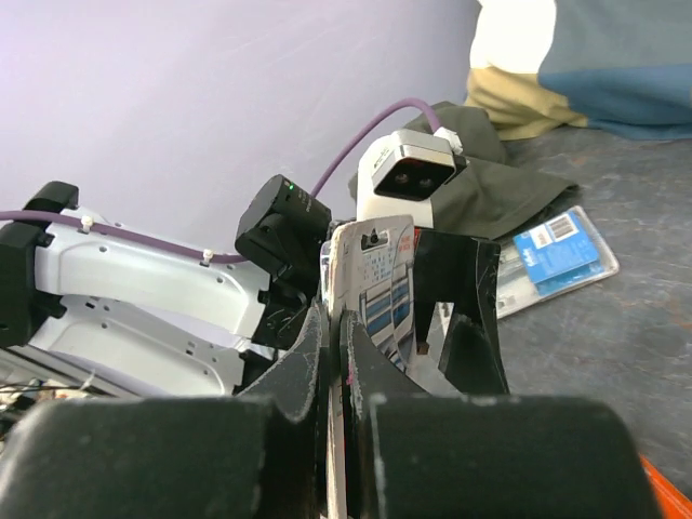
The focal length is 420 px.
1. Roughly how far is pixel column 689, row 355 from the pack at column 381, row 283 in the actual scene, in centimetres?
Around 31.9 centimetres, point to point.
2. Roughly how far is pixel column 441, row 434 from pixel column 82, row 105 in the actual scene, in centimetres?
Around 71.8 centimetres, point to point.
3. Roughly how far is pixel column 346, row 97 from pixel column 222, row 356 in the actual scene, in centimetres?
Around 49.3 centimetres, point to point.
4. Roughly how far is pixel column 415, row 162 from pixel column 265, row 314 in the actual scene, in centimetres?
Around 18.7 centimetres, point to point.
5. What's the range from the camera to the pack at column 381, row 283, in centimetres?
It's roughly 17.2 centimetres from the lens.
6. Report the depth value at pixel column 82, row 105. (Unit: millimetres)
Approximately 594 millimetres.
